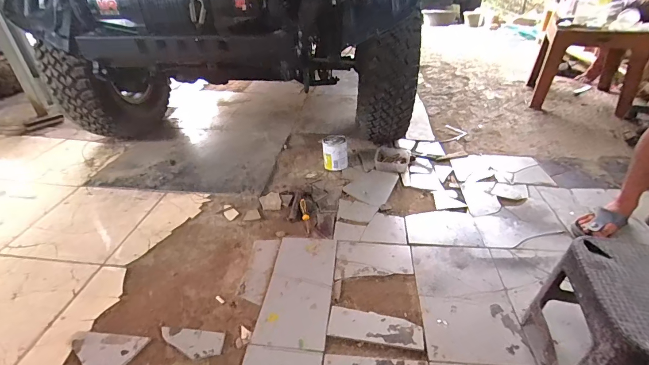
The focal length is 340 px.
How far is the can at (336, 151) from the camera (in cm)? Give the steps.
Edge pixels: (334, 135), (334, 171)
Real size ~ 16.6 cm
Apparent size = 171 - 135 = 36 px
Depth = focal length * real size / apparent size = 340 * 16.6 / 36 = 156.8 cm
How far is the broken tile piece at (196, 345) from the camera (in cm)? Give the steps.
Edge pixels: (162, 335), (224, 341)
Real size ~ 16.0 cm
Apparent size = sqrt((224 - 162)**2 + (341 - 335)**2) = 62 px
Depth = focal length * real size / apparent size = 340 * 16.0 / 62 = 87.7 cm
